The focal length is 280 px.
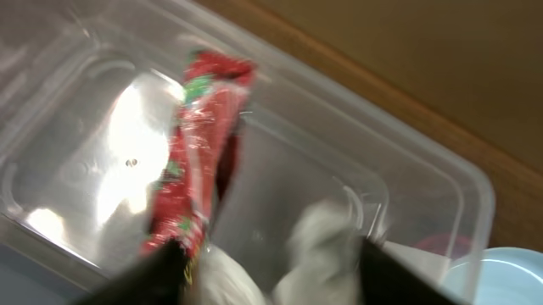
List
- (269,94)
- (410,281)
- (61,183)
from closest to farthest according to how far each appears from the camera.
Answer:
(410,281) → (269,94) → (61,183)

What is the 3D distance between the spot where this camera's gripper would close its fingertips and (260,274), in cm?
14.5

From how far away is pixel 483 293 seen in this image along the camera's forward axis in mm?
239

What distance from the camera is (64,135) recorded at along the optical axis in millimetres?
227

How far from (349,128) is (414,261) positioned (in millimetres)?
95

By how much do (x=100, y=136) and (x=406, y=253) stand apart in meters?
0.255

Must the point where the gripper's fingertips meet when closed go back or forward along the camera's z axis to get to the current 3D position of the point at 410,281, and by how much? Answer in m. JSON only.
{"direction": "back", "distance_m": 0.032}

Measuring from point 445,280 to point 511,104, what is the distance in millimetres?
182

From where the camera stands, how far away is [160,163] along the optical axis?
23.2 centimetres

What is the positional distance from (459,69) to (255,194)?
20.3 cm

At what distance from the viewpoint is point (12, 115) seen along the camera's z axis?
222 mm

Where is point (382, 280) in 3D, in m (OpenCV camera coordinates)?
(0.028, 0.033, 0.070)

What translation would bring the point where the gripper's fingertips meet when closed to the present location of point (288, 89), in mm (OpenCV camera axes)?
(12, -75, 81)

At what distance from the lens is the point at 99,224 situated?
8.45 inches

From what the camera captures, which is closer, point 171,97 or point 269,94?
point 269,94

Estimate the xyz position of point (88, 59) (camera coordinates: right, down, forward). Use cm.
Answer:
(-16.2, -8.3, 24.1)

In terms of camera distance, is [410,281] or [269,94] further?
[269,94]

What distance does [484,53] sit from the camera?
0.685ft

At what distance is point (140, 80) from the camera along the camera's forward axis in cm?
24.5

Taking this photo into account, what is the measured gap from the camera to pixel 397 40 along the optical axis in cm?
23.7

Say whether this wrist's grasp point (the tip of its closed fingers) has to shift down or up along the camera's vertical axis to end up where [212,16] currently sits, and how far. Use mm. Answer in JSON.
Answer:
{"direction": "up", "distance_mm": 115}

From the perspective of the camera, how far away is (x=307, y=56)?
283mm

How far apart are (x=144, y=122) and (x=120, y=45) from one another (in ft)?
0.235

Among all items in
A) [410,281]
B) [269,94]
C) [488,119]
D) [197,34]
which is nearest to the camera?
[410,281]

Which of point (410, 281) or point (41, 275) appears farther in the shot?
point (41, 275)

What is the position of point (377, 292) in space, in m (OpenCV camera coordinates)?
(0.029, 0.038, 0.075)

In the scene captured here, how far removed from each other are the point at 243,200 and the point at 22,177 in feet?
0.580
